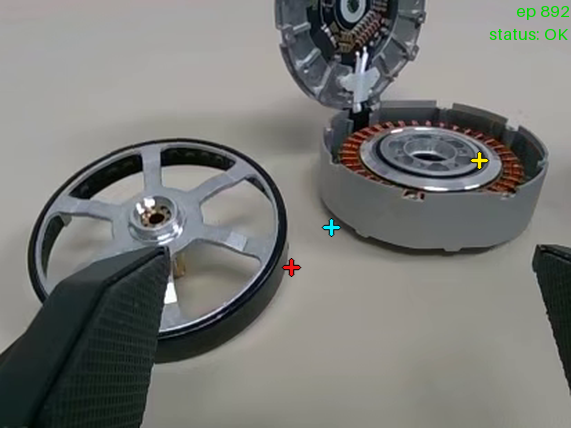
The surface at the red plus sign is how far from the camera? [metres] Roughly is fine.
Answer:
0.20 m
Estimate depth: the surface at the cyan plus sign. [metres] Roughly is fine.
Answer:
0.22 m
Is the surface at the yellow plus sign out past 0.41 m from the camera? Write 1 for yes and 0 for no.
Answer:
0
